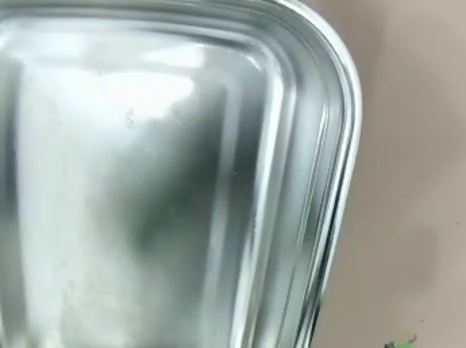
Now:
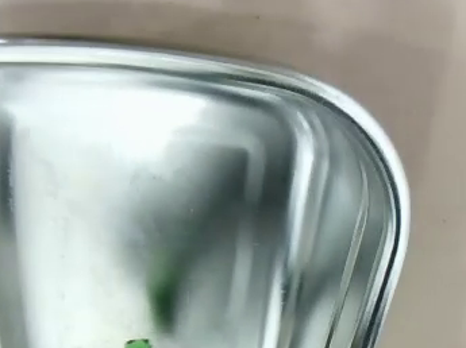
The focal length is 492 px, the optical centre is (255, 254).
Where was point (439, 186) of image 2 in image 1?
[391, 120]
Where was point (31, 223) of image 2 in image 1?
[30, 165]
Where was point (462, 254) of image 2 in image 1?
[417, 183]
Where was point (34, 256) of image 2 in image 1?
[31, 197]
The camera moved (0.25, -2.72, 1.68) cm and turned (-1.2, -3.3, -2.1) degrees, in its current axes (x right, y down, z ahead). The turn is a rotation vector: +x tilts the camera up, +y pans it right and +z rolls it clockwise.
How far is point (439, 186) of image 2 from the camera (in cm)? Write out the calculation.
Match in image 1: (391, 120)
Lens distortion: too large to triangulate
Depth ≈ 14.1 cm
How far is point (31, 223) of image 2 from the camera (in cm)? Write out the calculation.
Match in image 1: (30, 165)
Lens distortion: too large to triangulate
Depth ≈ 14.3 cm
